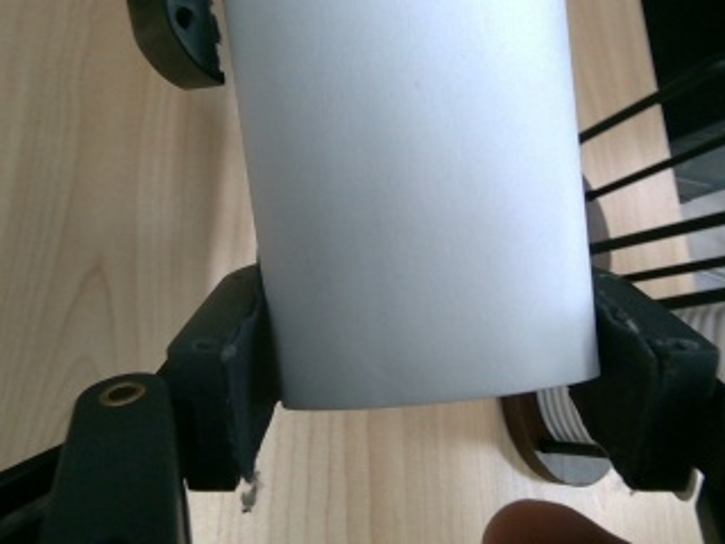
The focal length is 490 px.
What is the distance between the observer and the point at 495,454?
0.822ft

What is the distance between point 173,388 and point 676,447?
0.07 m

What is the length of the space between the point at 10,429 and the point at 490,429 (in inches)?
7.99

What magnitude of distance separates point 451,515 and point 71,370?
0.562ft

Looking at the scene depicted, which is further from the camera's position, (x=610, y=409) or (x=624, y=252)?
(x=624, y=252)

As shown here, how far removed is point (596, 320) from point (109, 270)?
0.15 metres

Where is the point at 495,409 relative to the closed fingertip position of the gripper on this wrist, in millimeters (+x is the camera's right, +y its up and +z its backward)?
(58, -66, -146)

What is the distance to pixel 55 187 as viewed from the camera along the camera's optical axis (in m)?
0.17

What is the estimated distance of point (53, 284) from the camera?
0.16 m

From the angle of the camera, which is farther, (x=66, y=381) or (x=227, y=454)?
(x=66, y=381)

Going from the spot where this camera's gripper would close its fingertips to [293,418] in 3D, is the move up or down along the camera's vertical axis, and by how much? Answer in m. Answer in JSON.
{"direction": "down", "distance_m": 0.051}

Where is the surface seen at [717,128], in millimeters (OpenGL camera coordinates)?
(950, 386, -1274)

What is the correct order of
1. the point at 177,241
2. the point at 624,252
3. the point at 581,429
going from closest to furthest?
the point at 177,241 → the point at 581,429 → the point at 624,252

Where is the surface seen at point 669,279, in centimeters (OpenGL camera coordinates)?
(26.0, -0.7, -40.5)

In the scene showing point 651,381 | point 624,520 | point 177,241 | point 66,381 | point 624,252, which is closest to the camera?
point 651,381

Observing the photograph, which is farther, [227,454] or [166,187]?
[166,187]

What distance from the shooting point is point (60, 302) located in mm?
160

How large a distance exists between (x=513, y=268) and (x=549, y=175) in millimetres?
16

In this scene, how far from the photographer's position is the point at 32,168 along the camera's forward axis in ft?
0.54

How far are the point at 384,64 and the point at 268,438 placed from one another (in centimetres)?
15.6

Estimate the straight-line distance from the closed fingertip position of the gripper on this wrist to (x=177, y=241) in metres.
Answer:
0.11

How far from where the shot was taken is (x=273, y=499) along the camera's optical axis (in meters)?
0.18

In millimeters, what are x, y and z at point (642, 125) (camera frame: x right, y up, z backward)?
(259, 135, -444)

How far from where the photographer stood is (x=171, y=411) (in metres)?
0.06

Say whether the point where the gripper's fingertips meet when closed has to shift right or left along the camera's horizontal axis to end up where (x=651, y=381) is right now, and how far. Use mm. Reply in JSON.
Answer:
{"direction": "right", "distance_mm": 28}

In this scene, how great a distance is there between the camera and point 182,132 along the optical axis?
0.642 ft

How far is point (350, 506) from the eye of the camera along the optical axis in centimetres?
20.0
